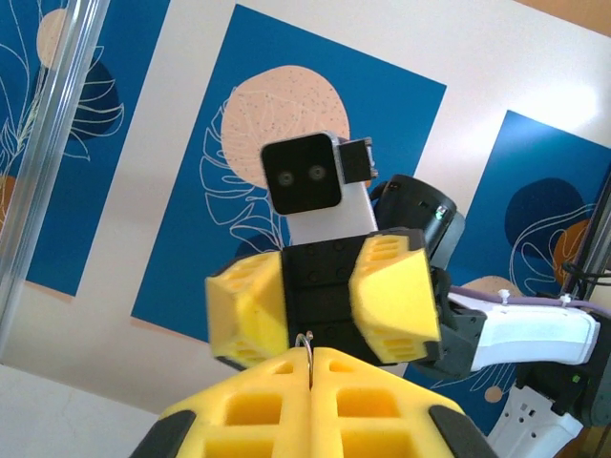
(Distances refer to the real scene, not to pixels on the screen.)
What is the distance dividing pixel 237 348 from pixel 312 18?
0.69 meters

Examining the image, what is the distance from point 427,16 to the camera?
0.69 meters

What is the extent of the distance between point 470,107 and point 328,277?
24.92 inches

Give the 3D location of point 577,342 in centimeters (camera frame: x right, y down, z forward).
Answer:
(27.2, 11.4, 37.3)

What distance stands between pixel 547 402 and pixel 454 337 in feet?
0.75

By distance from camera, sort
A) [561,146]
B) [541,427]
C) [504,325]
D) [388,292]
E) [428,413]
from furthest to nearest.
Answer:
[561,146] → [541,427] → [504,325] → [388,292] → [428,413]

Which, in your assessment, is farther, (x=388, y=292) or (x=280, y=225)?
(x=280, y=225)

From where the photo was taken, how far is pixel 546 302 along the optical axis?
396 mm

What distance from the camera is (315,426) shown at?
0.198 feet

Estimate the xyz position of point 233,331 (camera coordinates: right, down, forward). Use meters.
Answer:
(-0.025, 0.036, 0.131)

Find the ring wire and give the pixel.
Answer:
[307, 344]

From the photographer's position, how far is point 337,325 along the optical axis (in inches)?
7.75

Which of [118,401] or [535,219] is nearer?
[118,401]

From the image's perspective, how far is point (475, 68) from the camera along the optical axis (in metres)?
0.69

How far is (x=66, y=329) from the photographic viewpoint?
0.72 meters

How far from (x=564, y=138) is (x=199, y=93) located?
69.4 cm

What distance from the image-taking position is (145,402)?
73.1 centimetres

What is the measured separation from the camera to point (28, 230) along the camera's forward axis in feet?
2.25
